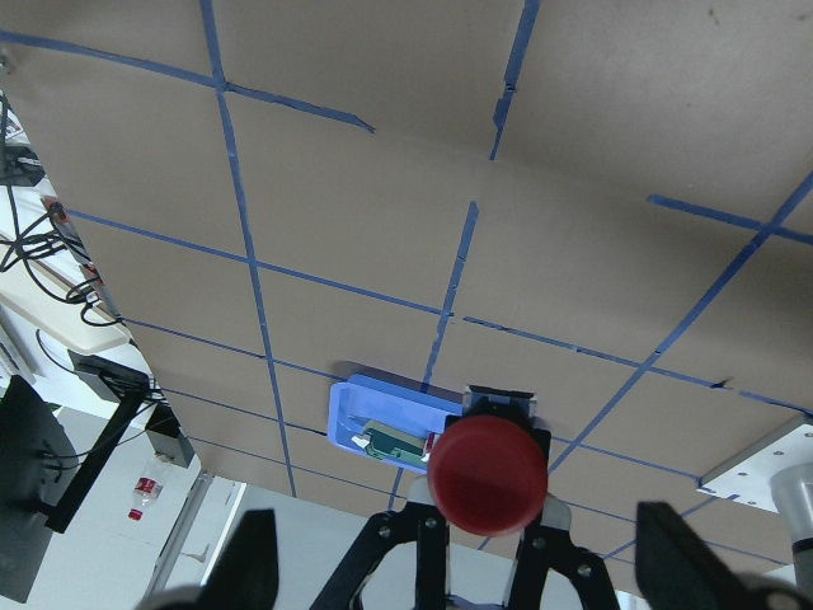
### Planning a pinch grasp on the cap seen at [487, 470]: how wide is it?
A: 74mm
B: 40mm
B: 40mm

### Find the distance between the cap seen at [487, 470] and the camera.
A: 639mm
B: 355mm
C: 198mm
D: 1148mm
C: 198mm

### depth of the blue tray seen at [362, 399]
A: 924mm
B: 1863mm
A: 924mm

